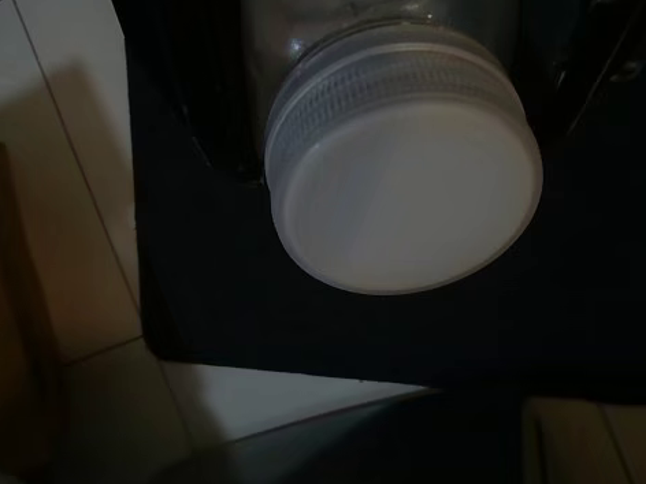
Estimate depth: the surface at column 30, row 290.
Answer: 0.893 metres
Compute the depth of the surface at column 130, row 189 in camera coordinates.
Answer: 0.853 metres
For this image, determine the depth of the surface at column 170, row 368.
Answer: 0.862 metres
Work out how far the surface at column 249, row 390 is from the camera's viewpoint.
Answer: 0.824 metres
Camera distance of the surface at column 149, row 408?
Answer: 0.884 metres
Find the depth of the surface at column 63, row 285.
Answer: 0.911 metres
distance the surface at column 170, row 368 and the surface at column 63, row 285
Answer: 0.239 metres
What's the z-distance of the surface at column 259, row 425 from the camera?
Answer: 0.825 metres
